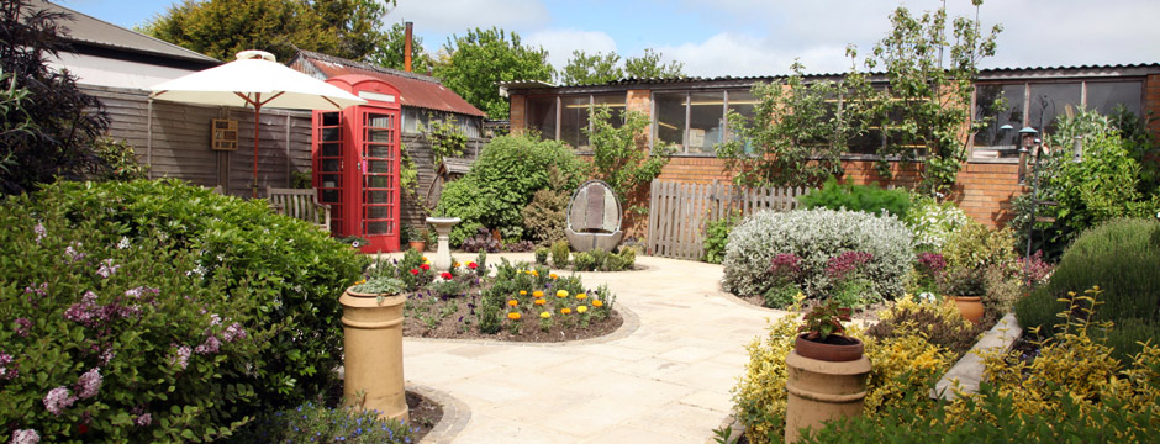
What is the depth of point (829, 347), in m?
2.871
